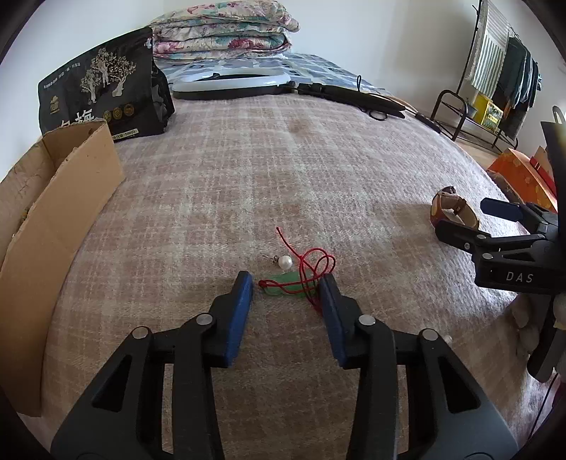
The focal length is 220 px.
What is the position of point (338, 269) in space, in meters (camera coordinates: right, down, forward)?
(0.034, 0.029, 0.131)

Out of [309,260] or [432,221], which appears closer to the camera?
[309,260]

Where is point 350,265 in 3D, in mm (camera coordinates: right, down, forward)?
(42, 27, 133)

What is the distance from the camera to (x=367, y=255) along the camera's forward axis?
0.139 m

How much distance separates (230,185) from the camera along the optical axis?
17.2 cm

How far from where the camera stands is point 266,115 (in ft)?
0.894

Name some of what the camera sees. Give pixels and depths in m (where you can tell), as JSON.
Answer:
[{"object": "black snack bag", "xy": [103, 92]}, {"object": "pearl earring", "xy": [284, 262], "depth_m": 0.128}, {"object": "ring light", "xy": [230, 83]}, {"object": "open cardboard box", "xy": [57, 219]}, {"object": "red cord", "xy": [287, 286]}]

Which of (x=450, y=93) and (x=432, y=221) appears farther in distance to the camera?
(x=450, y=93)

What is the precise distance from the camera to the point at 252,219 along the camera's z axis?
15.1 cm

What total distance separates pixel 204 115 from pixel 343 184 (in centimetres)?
21.7

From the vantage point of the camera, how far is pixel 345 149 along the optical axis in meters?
0.229

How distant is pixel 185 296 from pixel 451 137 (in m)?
1.982

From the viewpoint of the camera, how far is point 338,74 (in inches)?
27.01

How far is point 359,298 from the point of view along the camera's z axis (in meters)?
0.119

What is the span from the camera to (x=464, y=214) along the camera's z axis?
0.170 m

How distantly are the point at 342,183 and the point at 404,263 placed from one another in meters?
0.087

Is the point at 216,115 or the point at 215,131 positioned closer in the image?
the point at 215,131

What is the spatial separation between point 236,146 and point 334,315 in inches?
7.34
